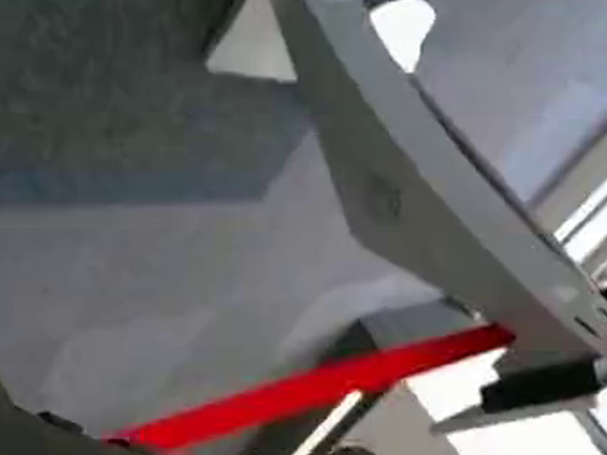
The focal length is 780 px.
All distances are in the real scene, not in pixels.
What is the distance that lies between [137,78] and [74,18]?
0.657 feet

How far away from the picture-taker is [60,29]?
1463 mm

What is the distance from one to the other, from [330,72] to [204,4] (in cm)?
28.5

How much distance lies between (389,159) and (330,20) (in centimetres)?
30.8

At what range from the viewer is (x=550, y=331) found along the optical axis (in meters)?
1.185

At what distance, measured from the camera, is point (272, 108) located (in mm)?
1934

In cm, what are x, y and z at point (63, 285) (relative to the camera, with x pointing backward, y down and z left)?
(-203.3, 14.7, 56.3)

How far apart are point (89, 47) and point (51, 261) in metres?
0.609

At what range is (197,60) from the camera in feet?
5.534

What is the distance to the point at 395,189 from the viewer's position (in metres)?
1.386

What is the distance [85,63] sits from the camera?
1550mm

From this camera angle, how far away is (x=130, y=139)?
1.761m

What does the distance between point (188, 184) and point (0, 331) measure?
1.891 ft

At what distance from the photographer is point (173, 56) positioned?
1647mm

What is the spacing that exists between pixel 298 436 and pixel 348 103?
8.188ft

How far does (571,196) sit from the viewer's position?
3436mm

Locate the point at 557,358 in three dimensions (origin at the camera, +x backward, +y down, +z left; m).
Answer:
(-1.177, 0.206, -0.401)

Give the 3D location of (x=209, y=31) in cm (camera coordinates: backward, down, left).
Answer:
(-163.8, -37.9, 16.9)
